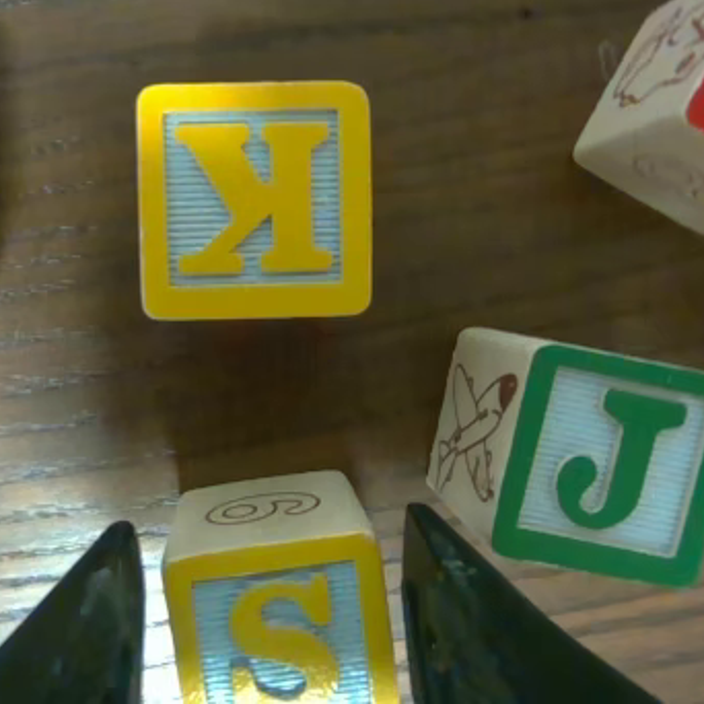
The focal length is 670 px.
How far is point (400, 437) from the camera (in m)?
0.12
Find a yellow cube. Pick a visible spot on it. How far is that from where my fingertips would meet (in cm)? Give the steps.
Where the fingertips would meet: pixel (253, 576), depth: about 9.5 cm
Yellow cube: pixel (254, 149), depth: about 8.6 cm
Forward = object depth - fingertip depth = 8.6 - 9.5 = -0.9 cm
Right of the fingertips: about 0.0 cm
Down from the fingertips: about -5.8 cm
Straight-line distance = sqrt(forward^2 + right^2 + down^2) = sqrt((-0.9)^2 + 0.0^2 + (-5.8)^2) = 5.9 cm
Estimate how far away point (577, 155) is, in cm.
11.5
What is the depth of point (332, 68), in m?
0.12
